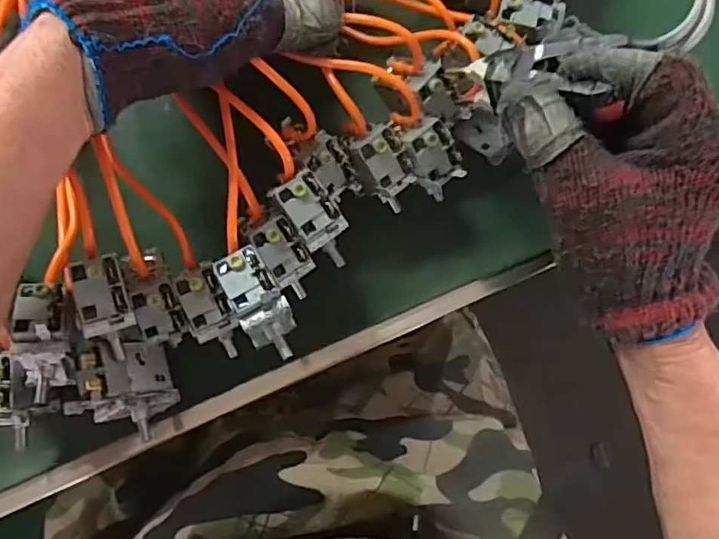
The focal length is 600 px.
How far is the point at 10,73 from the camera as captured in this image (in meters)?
0.233

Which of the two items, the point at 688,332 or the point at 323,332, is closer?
the point at 688,332

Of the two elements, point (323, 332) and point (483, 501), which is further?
point (483, 501)

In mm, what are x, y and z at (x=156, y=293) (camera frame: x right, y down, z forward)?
(-105, 13, 307)

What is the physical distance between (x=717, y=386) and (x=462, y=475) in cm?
16.7

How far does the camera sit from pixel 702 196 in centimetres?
26.0

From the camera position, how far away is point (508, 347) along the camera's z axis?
723mm

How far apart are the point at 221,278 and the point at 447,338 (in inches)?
8.57

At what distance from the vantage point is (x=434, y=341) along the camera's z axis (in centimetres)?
45.4

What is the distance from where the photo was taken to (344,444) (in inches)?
15.28

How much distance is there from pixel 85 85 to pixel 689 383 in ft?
1.008

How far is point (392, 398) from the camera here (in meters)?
0.420

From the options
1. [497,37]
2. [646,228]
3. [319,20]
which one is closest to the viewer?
[646,228]

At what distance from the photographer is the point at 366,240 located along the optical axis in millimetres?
362

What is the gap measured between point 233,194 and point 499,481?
0.260m

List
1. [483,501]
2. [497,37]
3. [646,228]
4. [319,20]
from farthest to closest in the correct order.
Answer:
[483,501]
[497,37]
[319,20]
[646,228]

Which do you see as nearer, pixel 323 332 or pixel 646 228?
pixel 646 228

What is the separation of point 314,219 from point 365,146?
51 mm

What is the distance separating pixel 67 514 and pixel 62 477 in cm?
11.6

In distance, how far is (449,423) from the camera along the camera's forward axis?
413 millimetres

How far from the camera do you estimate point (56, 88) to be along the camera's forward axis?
0.240m

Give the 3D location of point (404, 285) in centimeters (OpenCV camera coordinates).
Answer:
(2.7, 1.0, 36.7)

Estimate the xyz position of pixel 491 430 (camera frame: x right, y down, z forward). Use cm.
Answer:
(9.1, 11.1, 42.2)
